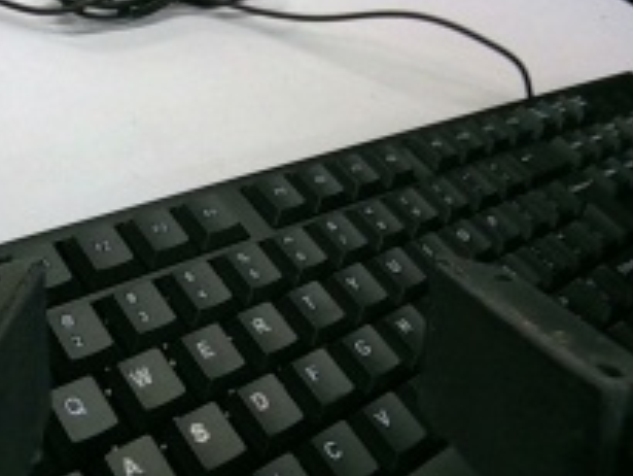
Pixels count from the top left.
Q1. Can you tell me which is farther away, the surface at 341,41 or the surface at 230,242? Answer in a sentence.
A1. The surface at 341,41 is the farther one.

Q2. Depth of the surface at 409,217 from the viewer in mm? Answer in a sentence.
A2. That's 237 mm.

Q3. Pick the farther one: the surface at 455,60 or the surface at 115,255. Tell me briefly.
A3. Looks like the surface at 455,60.

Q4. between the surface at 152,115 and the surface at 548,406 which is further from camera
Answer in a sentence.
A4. The surface at 152,115 sits farther back.

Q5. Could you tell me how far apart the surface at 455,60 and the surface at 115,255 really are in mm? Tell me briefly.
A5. Straight line: 283 mm.

